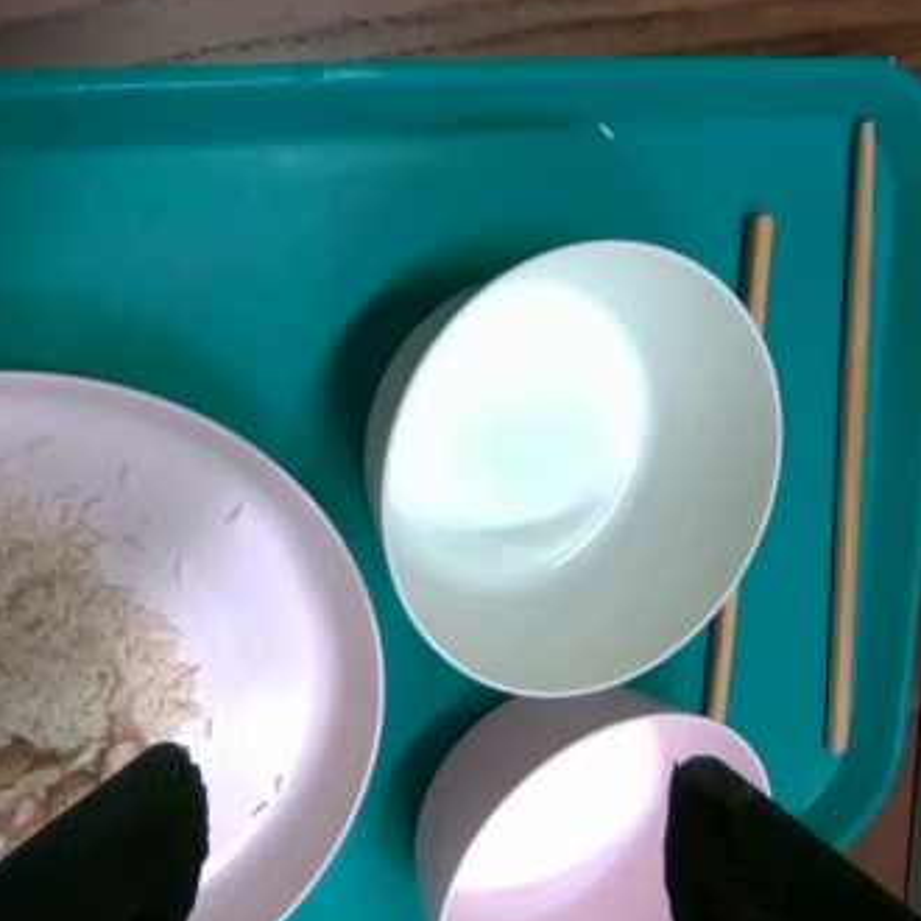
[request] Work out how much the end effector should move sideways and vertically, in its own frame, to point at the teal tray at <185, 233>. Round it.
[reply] 6 centimetres to the left, then 3 centimetres up.
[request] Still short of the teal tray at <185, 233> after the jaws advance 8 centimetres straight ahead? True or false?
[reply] True.
